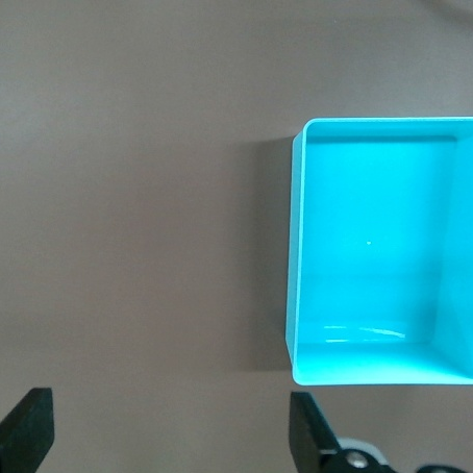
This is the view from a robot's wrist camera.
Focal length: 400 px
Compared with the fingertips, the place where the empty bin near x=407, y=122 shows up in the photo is higher.
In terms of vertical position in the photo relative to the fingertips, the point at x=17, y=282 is further up.
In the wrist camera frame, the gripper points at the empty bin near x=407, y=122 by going up.
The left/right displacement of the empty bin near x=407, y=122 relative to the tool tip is 0.251 m to the right.
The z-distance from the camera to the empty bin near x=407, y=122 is 0.460 m.
